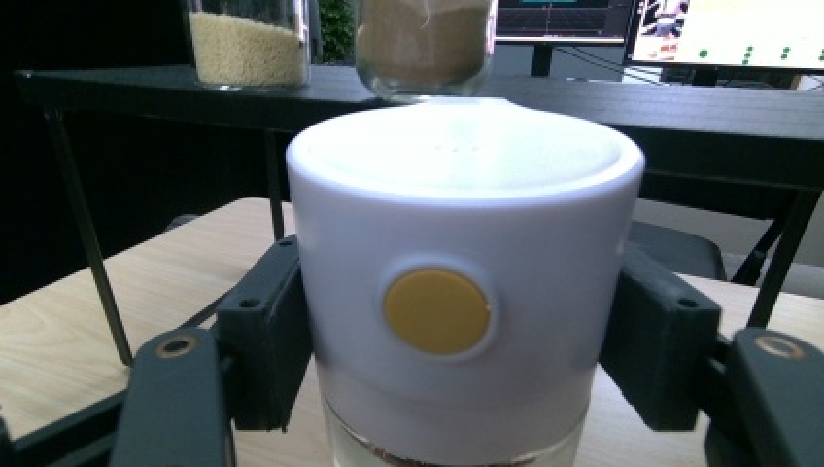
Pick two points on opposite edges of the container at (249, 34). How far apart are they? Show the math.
Physical size ~ 5.4 cm
Edge pixels: (191, 44), (308, 44)
Apparent size = 308 - 191 = 117 px
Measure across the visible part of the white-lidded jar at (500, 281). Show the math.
Physical size ~ 5.1 cm
Edge pixels: (303, 283), (614, 280)
Apparent size = sqrt((614 - 303)**2 + (283 - 280)**2) = 311 px
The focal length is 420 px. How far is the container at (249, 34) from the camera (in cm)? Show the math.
Depth = focal length * physical size / apparent size = 420 * 5.4 / 117 = 19.4 cm
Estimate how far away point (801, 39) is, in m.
1.335
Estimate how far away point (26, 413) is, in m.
0.288
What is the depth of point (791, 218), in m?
0.305
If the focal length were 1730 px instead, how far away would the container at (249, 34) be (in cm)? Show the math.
Depth = focal length * physical size / apparent size = 1730 * 5.4 / 117 = 79.8 cm
